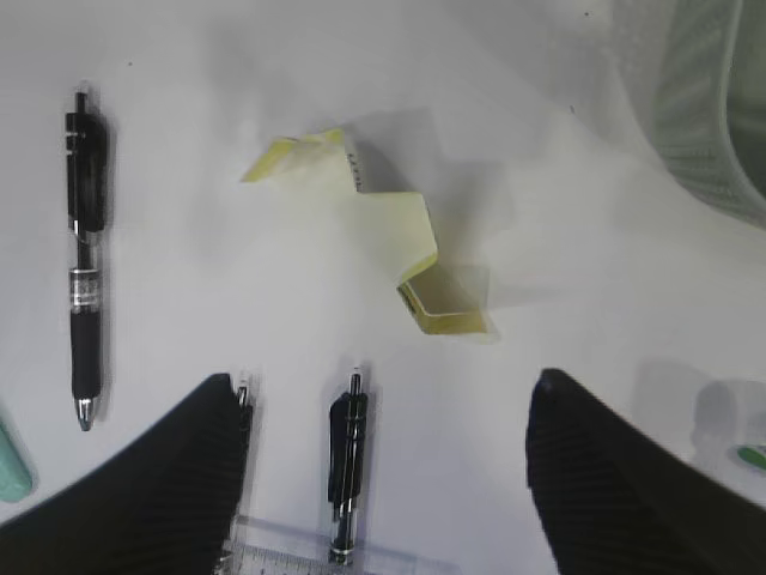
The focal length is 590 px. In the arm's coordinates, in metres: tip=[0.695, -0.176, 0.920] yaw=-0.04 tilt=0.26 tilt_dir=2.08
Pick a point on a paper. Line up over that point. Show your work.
Paper: at (401, 230)
Going straight down, the gripper lands at: (415, 264)
Gap right in the image ≈ -0.007 m
Gap up in the image ≈ 0.014 m
Image right, in the arm's axes = (cos(yaw), sin(yaw)) = (cos(-0.04), sin(-0.04)) = (0.999, -0.040)
Image up, in the arm's axes = (-sin(yaw), cos(yaw)) = (0.040, 0.999)
Move = gap right × image right + gap up × image up = -0.007 × (0.999, -0.040) + 0.014 × (0.040, 0.999) = (-0.006, 0.014) m
Goal = tip + move = (0.695, -0.176) + (-0.006, 0.014) = (0.689, -0.162) m
Length of the move = √((-0.006)² + 0.014²) = 0.015 m
Lined up already (within 0.02 m)? 0.015 < 0.02, so yes
